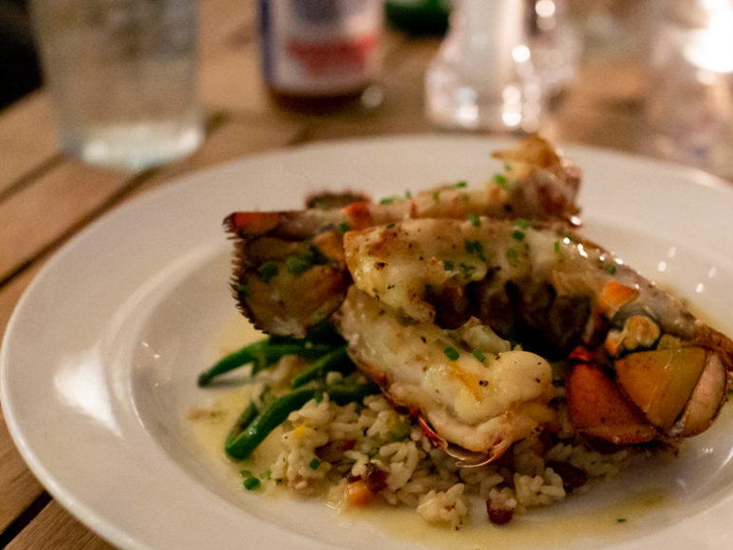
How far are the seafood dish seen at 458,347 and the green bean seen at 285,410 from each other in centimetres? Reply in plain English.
6.2 cm or so.
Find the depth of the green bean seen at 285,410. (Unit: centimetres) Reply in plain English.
Estimated at 43.5 cm.
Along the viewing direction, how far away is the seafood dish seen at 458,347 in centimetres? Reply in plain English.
I'd say 41.5 cm.
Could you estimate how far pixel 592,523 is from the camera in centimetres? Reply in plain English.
Pixel 592,523 sits about 40.0 cm away.
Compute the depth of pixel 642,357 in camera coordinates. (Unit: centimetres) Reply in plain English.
Pixel 642,357 sits about 40.8 cm away.
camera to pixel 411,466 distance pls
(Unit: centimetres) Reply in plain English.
That's 41.1 cm.
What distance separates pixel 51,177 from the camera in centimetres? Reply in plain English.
Its depth is about 59.2 cm.
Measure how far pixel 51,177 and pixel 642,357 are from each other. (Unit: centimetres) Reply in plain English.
That's roughly 30.3 cm.
